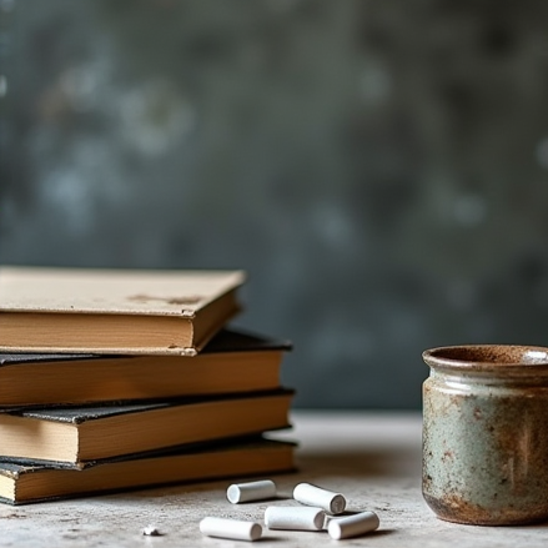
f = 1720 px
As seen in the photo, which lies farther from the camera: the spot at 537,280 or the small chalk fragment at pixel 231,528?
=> The spot at 537,280 is further away.
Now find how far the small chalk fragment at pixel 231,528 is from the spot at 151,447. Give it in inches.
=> approx 3.7 inches
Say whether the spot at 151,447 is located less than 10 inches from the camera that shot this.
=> no
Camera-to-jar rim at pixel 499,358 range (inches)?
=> Maybe 29.3 inches.
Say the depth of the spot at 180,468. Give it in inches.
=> 30.7 inches or so.
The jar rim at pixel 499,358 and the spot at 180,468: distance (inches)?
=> My estimate is 6.2 inches.
